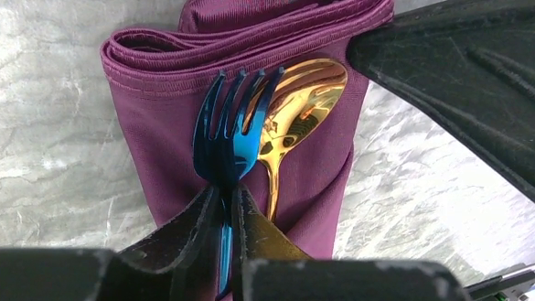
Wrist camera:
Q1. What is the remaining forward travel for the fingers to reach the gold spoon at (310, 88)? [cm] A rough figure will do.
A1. 1 cm

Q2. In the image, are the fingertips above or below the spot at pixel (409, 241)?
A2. Above

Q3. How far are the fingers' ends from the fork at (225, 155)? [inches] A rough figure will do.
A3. 1 in

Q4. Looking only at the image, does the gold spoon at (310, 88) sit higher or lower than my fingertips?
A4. Higher

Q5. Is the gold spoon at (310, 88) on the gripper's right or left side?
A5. Right

